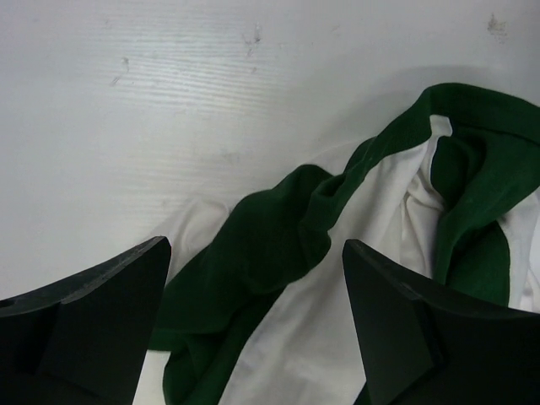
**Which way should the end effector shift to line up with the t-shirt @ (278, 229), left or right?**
right

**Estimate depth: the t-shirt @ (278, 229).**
21.9 centimeters

